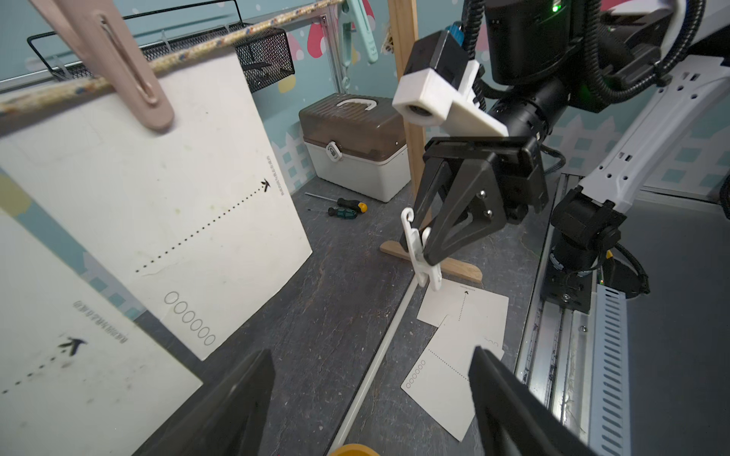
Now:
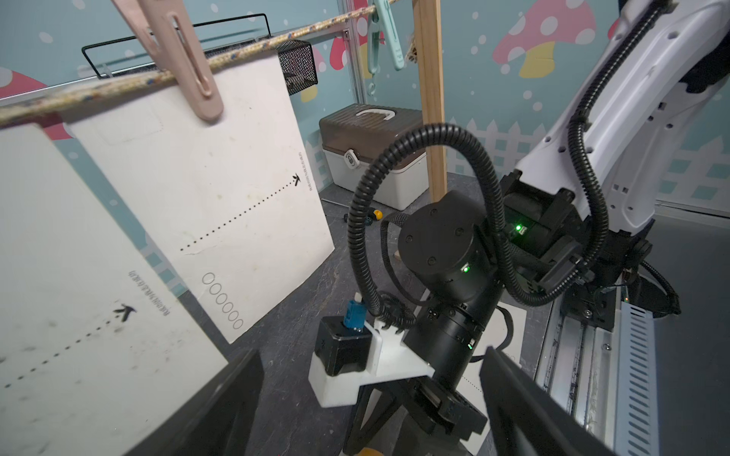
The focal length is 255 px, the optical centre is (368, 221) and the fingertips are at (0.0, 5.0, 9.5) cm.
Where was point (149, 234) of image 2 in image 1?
[96, 258]
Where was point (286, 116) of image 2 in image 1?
[249, 118]
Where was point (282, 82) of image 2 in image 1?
[242, 81]
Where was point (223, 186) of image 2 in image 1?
[181, 199]
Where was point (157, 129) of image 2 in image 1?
[95, 142]
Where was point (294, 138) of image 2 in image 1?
[260, 142]
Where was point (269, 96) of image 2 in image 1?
[228, 98]
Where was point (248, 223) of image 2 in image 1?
[212, 235]
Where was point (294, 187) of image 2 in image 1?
[263, 193]
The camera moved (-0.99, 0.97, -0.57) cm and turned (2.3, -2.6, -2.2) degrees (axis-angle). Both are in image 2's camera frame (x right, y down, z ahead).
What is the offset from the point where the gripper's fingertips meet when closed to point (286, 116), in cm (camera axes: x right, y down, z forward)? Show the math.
Match in image 1: (249, 118)
Lens distortion: small
With the camera's turn undone = (249, 118) rotated by (-2.3, 2.6, 2.2) degrees = (268, 127)
Parallax in x = 268 - 286 = -18 px
Pixels from centre = 268 - 368 = -100 px
Depth = (focal length * move right - pixels from centre * move ahead) / parallax = (255 * (-0.99) - (-100) * (-0.57)) / (-18) = (-252.45 - 57) / (-18) = -309.45 / (-18) = 17.2 cm
Right of the camera: about -5.5 cm
Down from the camera: about -6.7 cm
From the fingertips = (right, down, depth) - fingertips = (-5.5, -6.7, 17.2) - (0.0, 5.0, 9.5) = (-5.5, -11.7, 7.7) cm
Between the fingers? no
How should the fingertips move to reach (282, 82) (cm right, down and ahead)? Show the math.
Match in image 1: (242, 81)
Lens distortion: small
With the camera's turn undone = (242, 81) rotated by (-2.3, 2.6, 2.2) degrees = (264, 92)
Parallax in x = 264 - 282 = -18 px
Pixels from centre = 264 - 368 = -104 px
Depth = (focal length * move right - pixels from centre * move ahead) / parallax = (255 * (-0.99) - (-104) * (-0.57)) / (-18) = (-252.45 - 59.28) / (-18) = -311.73 / (-18) = 17.3 cm
Right of the camera: about -5.8 cm
Down from the camera: about -8.8 cm
From the fingertips = (right, down, depth) - fingertips = (-5.8, -8.8, 17.3) - (0.0, 5.0, 9.5) = (-5.8, -13.8, 7.8) cm
Between the fingers? no
